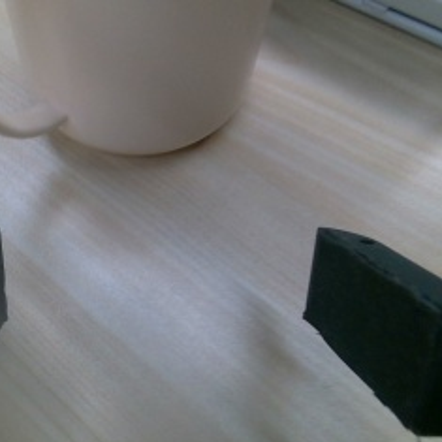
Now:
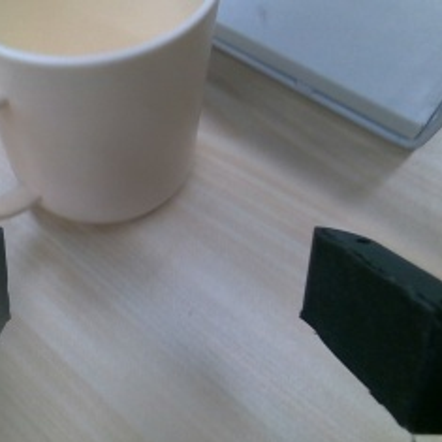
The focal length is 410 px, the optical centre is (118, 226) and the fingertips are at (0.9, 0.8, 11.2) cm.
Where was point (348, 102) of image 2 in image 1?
[435, 18]
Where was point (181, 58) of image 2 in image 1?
out of view
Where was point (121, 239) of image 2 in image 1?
[163, 175]
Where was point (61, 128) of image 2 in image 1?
out of view
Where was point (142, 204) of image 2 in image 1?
[185, 136]
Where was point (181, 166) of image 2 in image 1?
[234, 97]
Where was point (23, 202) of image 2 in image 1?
[44, 120]
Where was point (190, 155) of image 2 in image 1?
[245, 84]
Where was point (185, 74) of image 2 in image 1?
out of view
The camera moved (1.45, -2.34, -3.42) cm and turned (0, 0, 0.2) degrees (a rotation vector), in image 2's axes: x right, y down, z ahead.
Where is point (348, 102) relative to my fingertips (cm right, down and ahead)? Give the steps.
Match in image 1: (435, 18)
Lens distortion: small
Corrected for the turn = (435, 18) rotated by (0, 0, -0.2) degrees = (434, 17)
Disparity in x = 434 - 348 = 86 px
Pixels from centre = 434 - 118 = 316 px
Depth = (focal length × move right - pixels from centre × move ahead) / disparity = (410 × 1.45 - 316 × (-3.42)) / 86 = (594.5 - (-1080.72)) / 86 = 1675.22 / 86 = 19.5 cm
Right of the camera = (x - centre x) × depth / focal length = (348 - 118) × 19.5 / 410 = 10.9 cm
Down from the camera = (y - centre y) × depth / focal length = (102 - 226) × 19.5 / 410 = -5.9 cm
Offset = (right, down, depth) - fingertips = (10.9, -5.9, 19.5) - (0.9, 0.8, 11.2) = (10.0, -6.7, 8.3) cm
Between the fingers? no
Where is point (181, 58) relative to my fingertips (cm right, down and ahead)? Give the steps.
Match in image 1: out of view, so can't triangulate
Depth ≈ 11.1 cm
Right of the camera = (x - centre x) × depth / focal length = (181 - 118) × 11.1 / 410 = 1.7 cm
Down from the camera = (y - centre y) × depth / focal length = (58 - 226) × 11.1 / 410 = -4.5 cm
Offset = (right, down, depth) - fingertips = (1.7, -4.5, 11.1) - (0.9, 0.8, 11.2) = (0.8, -5.3, -0.1) cm
Between the fingers? no
